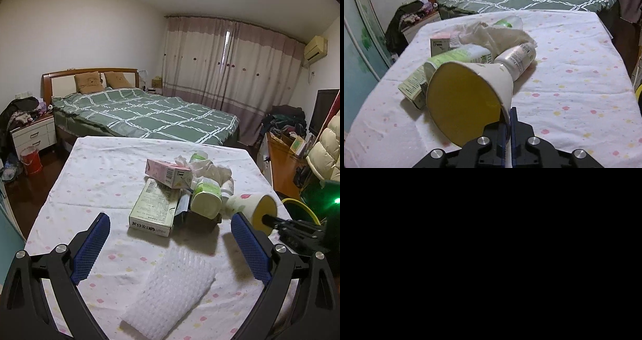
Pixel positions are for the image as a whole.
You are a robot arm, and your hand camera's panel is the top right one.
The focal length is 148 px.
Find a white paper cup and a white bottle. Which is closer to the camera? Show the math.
White paper cup: pixel (470, 96), depth ~ 13.5 cm
White bottle: pixel (517, 60), depth ~ 22.0 cm
Comparison: 13.5 < 22.0
Answer: white paper cup
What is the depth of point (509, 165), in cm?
14.4
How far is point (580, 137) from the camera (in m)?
0.153
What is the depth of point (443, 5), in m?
1.686
